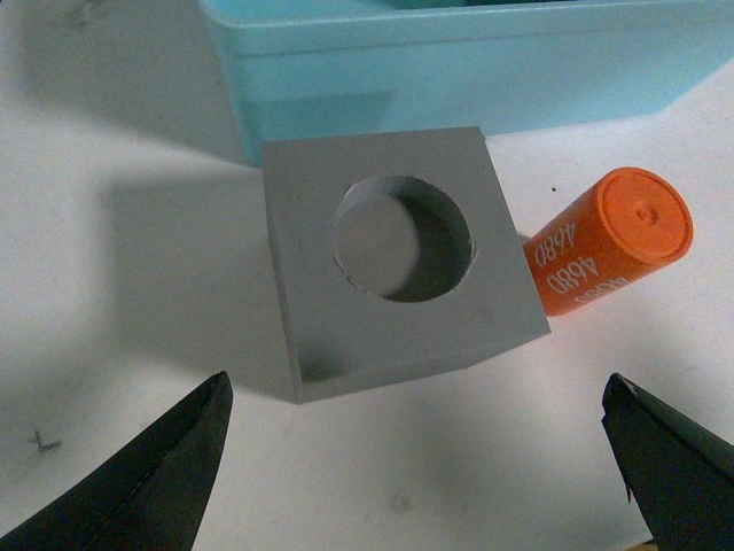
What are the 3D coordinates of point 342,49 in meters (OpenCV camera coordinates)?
(-0.010, -0.091, 0.178)

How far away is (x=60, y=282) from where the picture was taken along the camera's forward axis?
0.704 ft

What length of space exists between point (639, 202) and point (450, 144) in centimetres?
8.4

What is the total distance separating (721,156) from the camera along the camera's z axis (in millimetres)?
319

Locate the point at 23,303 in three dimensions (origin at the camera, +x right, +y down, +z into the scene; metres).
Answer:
(-0.158, 0.010, 0.208)

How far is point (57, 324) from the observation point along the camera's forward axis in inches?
8.19

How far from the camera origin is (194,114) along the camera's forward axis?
25.9 centimetres

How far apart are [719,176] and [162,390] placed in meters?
0.372

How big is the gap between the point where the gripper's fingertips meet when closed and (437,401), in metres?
0.131

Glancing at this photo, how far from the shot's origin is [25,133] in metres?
0.238

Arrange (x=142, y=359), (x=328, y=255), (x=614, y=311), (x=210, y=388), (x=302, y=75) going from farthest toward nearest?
(x=614, y=311), (x=142, y=359), (x=302, y=75), (x=328, y=255), (x=210, y=388)

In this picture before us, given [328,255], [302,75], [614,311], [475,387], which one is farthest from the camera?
[614,311]

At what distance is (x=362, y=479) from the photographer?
20.6 cm

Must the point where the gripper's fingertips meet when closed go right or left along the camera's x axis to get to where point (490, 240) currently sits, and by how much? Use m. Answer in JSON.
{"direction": "right", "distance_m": 0.037}

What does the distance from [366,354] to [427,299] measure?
36mm

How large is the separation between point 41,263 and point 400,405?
18.4 cm

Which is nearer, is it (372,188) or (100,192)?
(372,188)

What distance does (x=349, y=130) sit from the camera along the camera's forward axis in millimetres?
234

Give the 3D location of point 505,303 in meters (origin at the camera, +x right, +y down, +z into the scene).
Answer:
(0.049, 0.008, 0.162)

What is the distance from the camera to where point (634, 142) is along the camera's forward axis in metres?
0.309

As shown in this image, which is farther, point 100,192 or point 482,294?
point 100,192

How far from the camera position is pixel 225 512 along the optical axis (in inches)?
7.55

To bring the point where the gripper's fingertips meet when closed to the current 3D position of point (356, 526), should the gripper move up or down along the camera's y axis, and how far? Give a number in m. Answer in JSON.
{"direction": "down", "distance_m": 0.085}

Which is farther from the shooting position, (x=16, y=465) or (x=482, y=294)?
(x=16, y=465)

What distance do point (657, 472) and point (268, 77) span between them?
179 millimetres

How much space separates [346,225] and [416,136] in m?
0.046

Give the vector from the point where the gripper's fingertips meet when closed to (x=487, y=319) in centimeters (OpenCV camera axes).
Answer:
(3.3, -0.8, 5.6)
